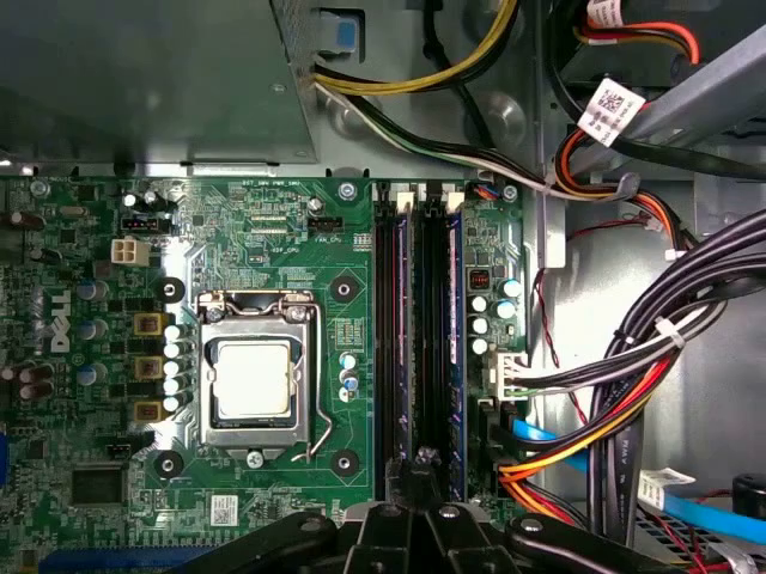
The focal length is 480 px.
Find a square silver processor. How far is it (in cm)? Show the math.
Pixel: (254, 370)
Edge pixels: (252, 341), (253, 418)
Apparent size = √((253 - 252)² + (418 - 341)²) = 77 px
Real size ≈ 3.2 cm
Depth = focal length · real size / apparent size = 480 · 3.2 / 77 = 19.9 cm
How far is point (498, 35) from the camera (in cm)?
16.4
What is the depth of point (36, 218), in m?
0.20
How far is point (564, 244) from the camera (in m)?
0.22
